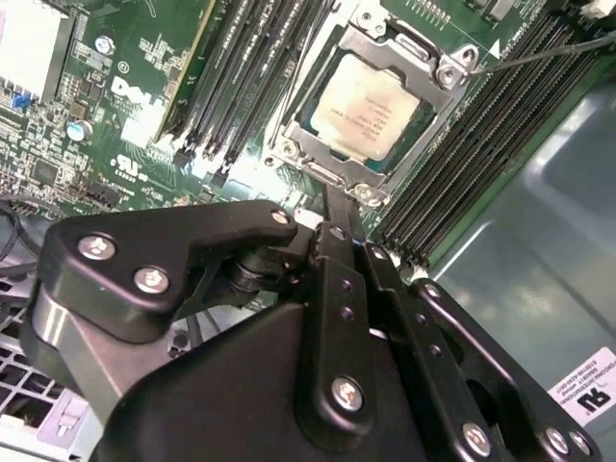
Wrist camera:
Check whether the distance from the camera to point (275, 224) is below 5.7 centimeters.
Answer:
No.
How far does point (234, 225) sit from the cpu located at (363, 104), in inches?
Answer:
4.3 inches.
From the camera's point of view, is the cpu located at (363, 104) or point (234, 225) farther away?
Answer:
The cpu located at (363, 104).
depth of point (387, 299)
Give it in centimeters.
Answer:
10.5 centimeters.
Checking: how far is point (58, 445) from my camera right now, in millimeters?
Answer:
191 millimeters.
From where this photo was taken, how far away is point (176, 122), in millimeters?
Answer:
183 millimeters.
